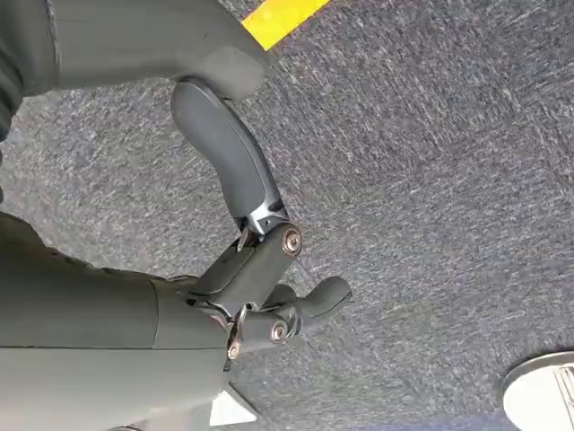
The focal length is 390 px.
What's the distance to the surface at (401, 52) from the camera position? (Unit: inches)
22.6 in
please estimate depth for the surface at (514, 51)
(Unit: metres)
0.539 m
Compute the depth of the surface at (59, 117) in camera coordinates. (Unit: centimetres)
80.0 cm
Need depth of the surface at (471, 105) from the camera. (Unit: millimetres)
591 mm
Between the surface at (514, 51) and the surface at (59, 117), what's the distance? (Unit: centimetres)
83.4 cm
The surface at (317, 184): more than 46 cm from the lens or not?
yes
